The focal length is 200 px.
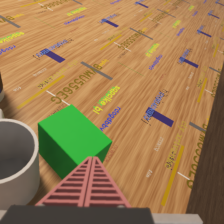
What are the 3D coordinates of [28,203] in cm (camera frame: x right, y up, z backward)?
(-9.4, -10.3, -22.0)

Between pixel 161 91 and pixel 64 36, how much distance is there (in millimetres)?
261

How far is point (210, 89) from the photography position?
0.472 m

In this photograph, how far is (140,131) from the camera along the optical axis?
0.332m

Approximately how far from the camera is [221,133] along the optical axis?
1.697 m

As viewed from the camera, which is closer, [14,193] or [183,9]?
[14,193]

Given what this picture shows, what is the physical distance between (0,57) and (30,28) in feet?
0.429

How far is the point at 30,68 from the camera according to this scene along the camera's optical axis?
1.199 feet

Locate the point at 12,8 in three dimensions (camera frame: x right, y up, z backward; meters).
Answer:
(-0.254, 0.264, -0.495)

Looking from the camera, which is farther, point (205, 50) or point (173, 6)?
point (173, 6)

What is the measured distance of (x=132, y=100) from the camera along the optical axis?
378 millimetres

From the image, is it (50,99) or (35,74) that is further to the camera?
(35,74)

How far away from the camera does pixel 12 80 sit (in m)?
0.336

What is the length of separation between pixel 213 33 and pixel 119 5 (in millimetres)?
355

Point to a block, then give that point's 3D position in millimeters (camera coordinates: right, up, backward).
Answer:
(70, 140), at (-44, -30, -208)

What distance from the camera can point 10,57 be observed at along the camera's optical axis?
0.372 m

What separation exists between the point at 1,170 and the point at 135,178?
0.170 metres

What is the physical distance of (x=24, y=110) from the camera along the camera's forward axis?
0.301 metres
